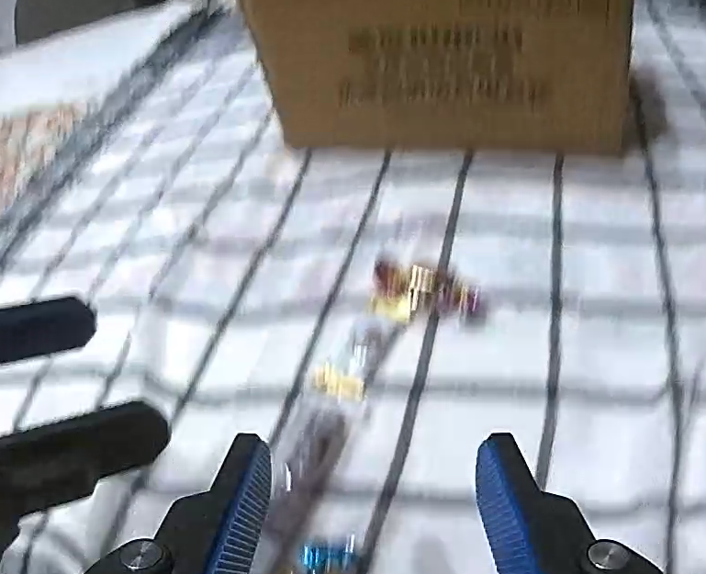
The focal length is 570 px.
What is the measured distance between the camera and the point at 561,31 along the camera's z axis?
0.887ft

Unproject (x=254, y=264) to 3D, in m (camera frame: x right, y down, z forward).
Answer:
(-0.058, -0.013, 0.334)

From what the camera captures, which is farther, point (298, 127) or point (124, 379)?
point (298, 127)

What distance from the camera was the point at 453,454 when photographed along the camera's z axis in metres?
0.229

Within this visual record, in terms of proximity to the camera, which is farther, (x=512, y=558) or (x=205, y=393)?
(x=205, y=393)

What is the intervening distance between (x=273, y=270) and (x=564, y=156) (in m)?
0.199

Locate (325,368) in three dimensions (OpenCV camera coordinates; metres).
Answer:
(-0.013, 0.039, 0.267)

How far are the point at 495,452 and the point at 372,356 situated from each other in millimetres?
154

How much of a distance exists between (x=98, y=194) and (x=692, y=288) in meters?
0.438

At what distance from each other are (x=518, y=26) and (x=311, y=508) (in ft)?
0.864

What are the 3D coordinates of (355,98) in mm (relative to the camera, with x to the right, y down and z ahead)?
(1, -121, 350)

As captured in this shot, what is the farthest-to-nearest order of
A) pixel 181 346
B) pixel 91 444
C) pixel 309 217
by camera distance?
pixel 309 217 > pixel 181 346 > pixel 91 444

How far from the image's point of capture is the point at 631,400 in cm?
22.3

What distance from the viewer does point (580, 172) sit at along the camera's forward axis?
33.0 centimetres

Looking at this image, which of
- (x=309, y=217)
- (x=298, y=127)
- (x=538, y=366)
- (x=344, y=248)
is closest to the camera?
(x=538, y=366)

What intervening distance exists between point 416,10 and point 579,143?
0.130m

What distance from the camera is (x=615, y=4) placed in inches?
9.73

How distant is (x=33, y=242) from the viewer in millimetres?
415

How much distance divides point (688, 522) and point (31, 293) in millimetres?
423

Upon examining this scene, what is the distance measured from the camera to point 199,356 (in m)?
0.295

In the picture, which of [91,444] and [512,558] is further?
[91,444]

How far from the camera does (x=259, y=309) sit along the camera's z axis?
31.0 cm

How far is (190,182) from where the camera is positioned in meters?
0.414
